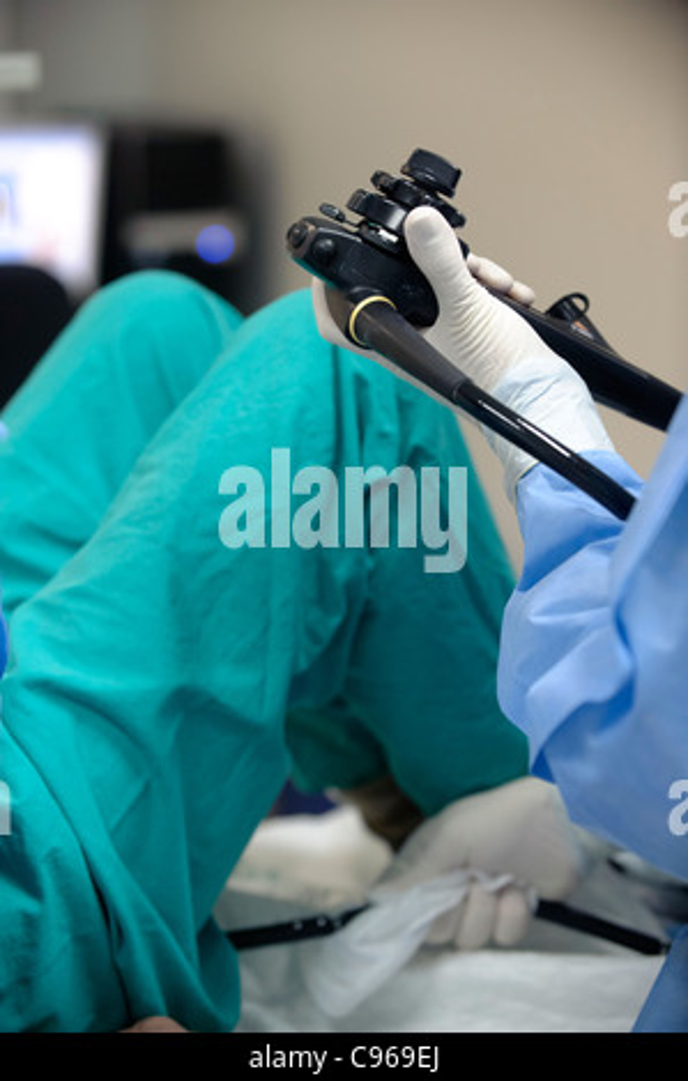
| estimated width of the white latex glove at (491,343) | 9 cm |
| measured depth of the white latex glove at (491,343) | 126 cm |
